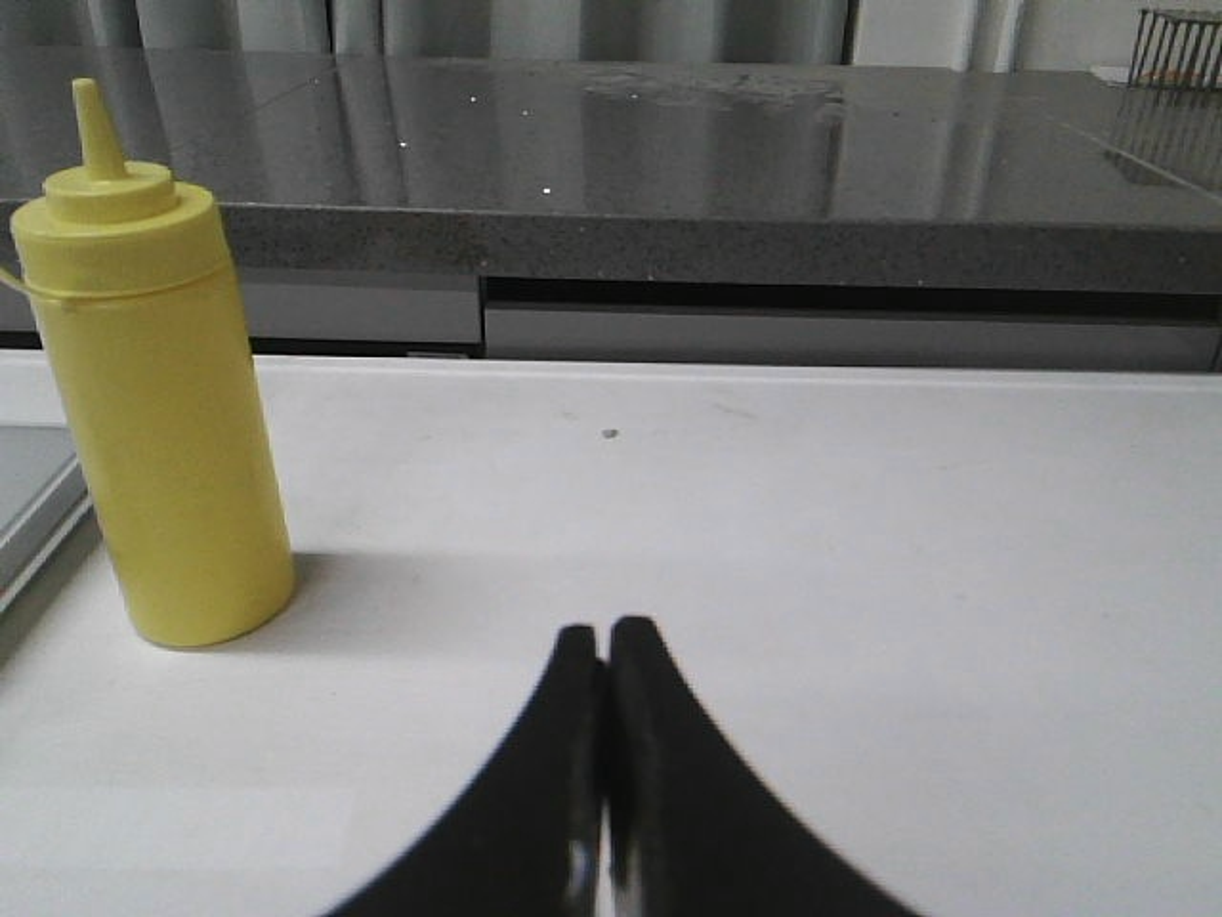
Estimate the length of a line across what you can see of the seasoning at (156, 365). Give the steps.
Real size: about 17.5 cm
Endpoints: (79, 165), (257, 628)
Apparent size = sqrt((257 - 79)^2 + (628 - 165)^2) = 496 px
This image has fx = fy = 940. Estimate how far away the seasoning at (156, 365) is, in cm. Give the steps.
Distance = focal length * real size / apparent size = 940 * 17.5 / 496 = 33.2 cm
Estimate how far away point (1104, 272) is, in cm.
54.3
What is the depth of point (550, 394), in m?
0.55
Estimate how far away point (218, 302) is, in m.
0.31
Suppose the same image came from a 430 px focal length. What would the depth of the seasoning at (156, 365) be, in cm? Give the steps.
Distance = focal length * real size / apparent size = 430 * 17.5 / 496 = 15.2 cm
